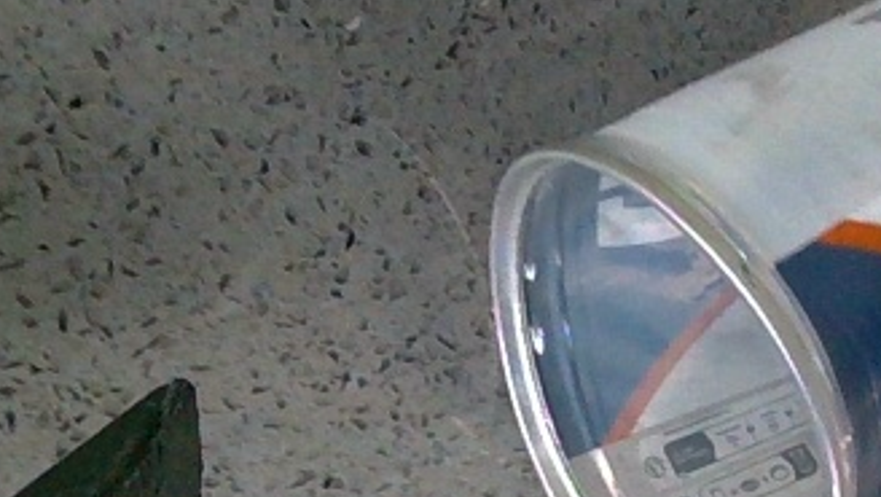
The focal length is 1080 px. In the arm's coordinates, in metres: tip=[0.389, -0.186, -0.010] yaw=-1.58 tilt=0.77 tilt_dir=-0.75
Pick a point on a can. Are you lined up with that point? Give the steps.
Can: at (820, 269)
Where the gripper would land if lowered straight down: (302, 343)
Gap right in the image ≈ 0.036 m
Gap up in the image ≈ 0.014 m
Image right, in the arm's axes = (cos(yaw), sin(yaw)) = (cos(-1.58), sin(-1.58)) = (-0.009, -1.000)
Image up, in the arm's axes = (-sin(yaw), cos(yaw)) = (1.000, -0.009)
Move = gap right × image right + gap up × image up = 0.036 × (-0.009, -1.000) + 0.014 × (1.000, -0.009) = (0.014, -0.036) m
Goal = tip + move = (0.389, -0.186) + (0.014, -0.036) = (0.403, -0.222) m
Length of the move = √(0.014² + (-0.036)²) = 0.039 m
Lined up (within 0.02 m)? 0.039 ≥ 0.02, so no
